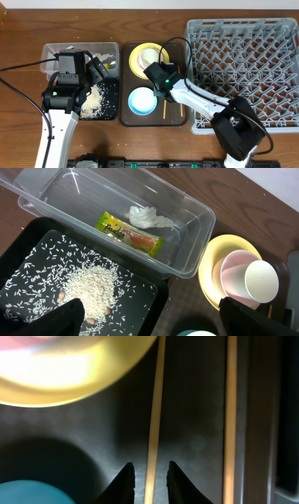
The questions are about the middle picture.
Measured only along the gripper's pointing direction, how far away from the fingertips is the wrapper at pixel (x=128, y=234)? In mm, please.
222

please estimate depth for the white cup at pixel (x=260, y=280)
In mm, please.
282

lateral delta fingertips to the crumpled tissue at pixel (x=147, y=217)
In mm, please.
7 to the left

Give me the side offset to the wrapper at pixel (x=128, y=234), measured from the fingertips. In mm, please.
45 to the left

